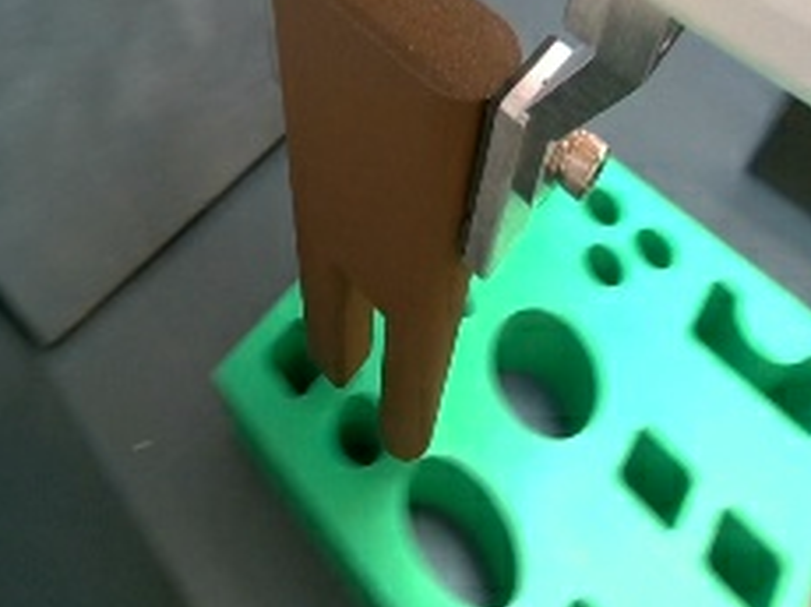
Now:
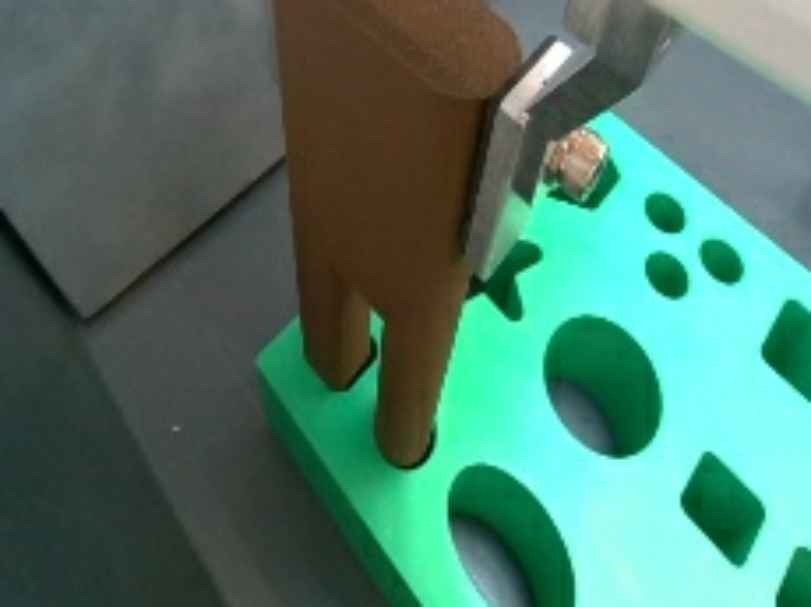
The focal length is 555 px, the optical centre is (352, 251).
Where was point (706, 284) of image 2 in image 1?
[640, 271]
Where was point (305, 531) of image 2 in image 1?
[271, 535]
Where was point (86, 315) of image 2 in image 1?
[48, 342]
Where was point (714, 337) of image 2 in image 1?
[648, 319]
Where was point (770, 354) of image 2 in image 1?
[701, 332]
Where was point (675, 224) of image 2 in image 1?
[610, 217]
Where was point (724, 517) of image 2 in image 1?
[661, 486]
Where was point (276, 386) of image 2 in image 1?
[237, 397]
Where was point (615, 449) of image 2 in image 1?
[559, 431]
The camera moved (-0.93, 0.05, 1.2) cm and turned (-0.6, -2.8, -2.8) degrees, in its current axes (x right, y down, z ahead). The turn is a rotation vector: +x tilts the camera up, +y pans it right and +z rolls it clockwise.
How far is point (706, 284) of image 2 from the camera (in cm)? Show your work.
Same point in image 1: (640, 271)
Lens distortion: small
Without the rotation = (640, 271) rotated by (0.6, 2.8, 2.8) degrees = (674, 281)
Disparity in x = 674 - 706 = -32 px
Pixels from centre = 674 - 352 = 322 px
Depth = (focal length * move right - pixels from centre * move ahead) / disparity = (555 * (-0.93) - 322 * 1.2) / (-32) = (-516.15 - 386.4) / (-32) = -902.55 / (-32) = 28.2 cm
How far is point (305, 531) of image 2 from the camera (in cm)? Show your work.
Same point in image 1: (271, 535)
Lens distortion: small, but non-square pixels can throw off triangulation
Estimated depth ~ 26.4 cm
